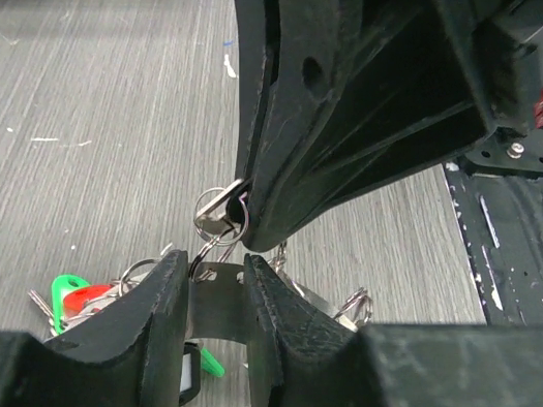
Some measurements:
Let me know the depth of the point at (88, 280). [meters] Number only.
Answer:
0.223
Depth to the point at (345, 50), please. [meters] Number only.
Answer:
0.075
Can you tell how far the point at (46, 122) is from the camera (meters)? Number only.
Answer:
0.281
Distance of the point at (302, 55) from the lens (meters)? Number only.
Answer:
0.087
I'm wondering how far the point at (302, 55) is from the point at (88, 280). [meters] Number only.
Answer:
0.183
